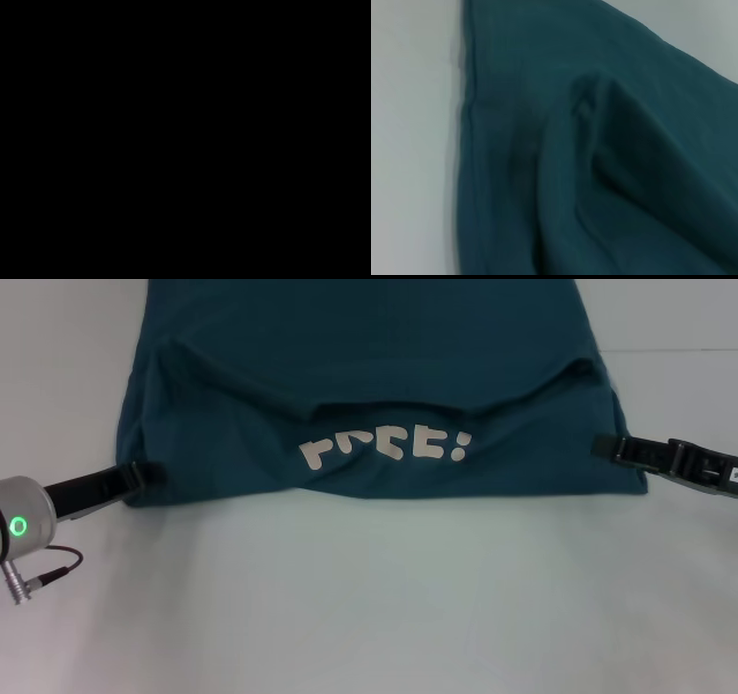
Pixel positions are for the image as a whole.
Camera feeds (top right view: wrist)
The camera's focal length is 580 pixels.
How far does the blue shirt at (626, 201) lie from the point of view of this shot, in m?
I'd say 0.32 m.

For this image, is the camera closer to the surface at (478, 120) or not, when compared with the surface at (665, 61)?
yes

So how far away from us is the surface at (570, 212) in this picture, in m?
0.28 m.

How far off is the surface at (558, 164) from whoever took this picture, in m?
Estimated at 0.31 m.

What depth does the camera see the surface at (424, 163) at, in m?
Maybe 0.25 m.

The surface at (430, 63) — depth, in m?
Estimated at 0.31 m.

